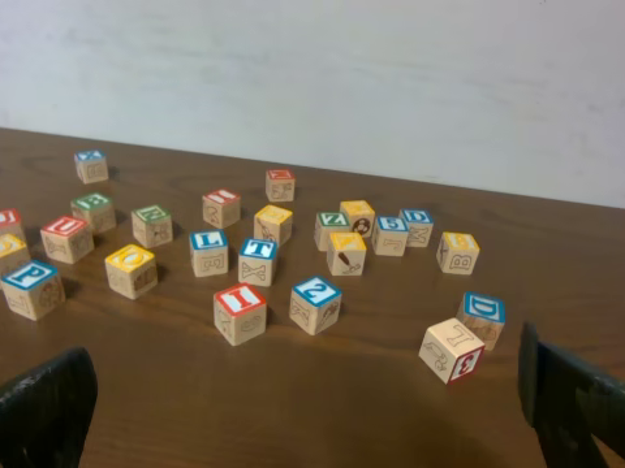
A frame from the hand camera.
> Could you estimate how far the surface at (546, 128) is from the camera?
22.2 inches.
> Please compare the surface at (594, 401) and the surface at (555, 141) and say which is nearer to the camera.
The surface at (594, 401).
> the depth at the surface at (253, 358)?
12.2 inches.
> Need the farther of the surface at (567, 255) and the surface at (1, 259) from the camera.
The surface at (567, 255).
